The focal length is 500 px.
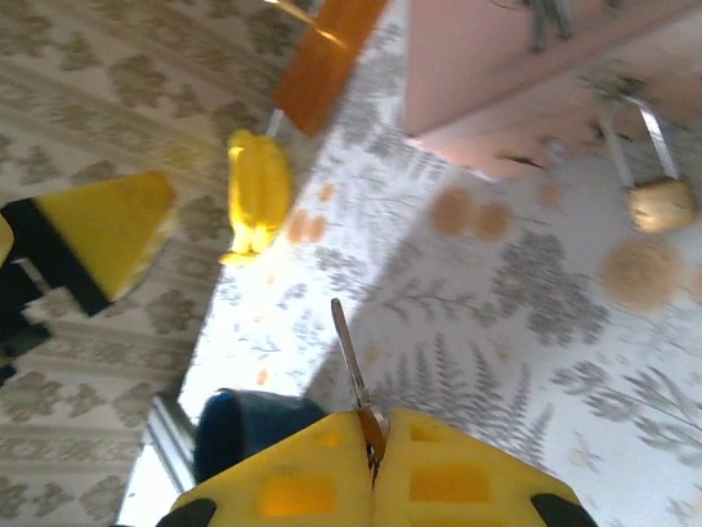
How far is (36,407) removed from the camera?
2.154ft

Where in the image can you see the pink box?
[504, 62]

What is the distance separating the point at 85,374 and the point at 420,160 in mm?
540

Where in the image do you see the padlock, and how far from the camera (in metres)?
[662,202], 0.245 metres

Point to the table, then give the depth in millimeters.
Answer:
[530, 365], 303 millimeters

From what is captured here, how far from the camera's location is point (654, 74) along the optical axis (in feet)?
0.73

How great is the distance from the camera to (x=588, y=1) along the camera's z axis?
0.751 feet

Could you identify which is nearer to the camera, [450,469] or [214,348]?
[450,469]

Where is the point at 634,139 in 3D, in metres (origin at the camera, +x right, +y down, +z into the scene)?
(0.164, -0.072, 0.283)

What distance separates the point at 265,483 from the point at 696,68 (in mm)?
255

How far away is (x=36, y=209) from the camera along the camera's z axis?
0.647 ft

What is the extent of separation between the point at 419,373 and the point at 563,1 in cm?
25.2

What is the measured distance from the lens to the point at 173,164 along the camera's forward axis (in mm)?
682

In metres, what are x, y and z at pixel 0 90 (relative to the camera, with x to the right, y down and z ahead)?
(-0.391, -0.193, 0.561)

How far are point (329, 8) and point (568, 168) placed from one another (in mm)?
396

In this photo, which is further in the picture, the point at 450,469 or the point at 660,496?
the point at 660,496

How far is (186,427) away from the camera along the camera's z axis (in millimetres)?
666

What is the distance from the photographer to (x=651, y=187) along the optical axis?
0.807ft

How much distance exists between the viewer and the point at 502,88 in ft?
0.84

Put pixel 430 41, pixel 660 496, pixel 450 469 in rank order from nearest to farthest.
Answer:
pixel 450 469, pixel 660 496, pixel 430 41

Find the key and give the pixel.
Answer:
(351, 358)
